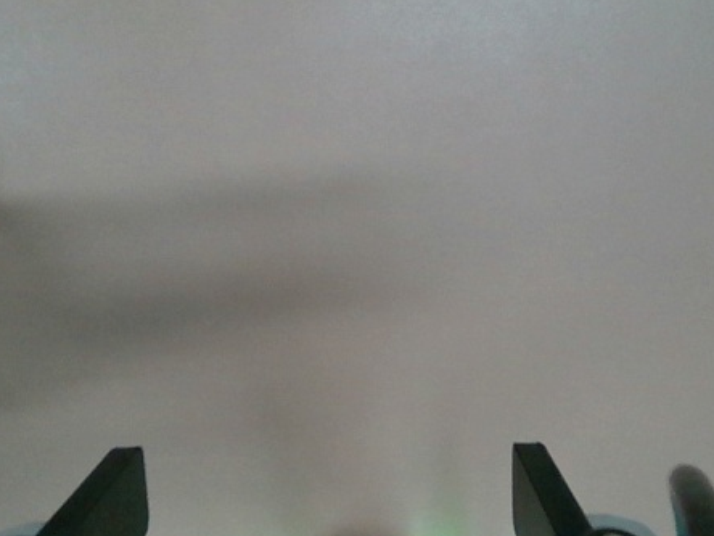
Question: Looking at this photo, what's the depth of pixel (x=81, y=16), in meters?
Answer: In this image, the depth of pixel (x=81, y=16) is roughly 0.595 m.

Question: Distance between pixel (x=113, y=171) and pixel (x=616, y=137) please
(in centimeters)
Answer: Straight-line distance, pixel (x=113, y=171) to pixel (x=616, y=137): 51.1 cm.

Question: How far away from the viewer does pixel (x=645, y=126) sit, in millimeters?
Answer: The camera sees pixel (x=645, y=126) at a depth of 601 mm.

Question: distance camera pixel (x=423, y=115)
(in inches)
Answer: In camera coordinates, pixel (x=423, y=115) has a depth of 23.9 in.

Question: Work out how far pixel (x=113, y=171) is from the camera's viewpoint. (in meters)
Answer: Along the camera's viewing axis, pixel (x=113, y=171) is 0.638 m out.

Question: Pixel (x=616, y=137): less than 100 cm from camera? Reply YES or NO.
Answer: YES

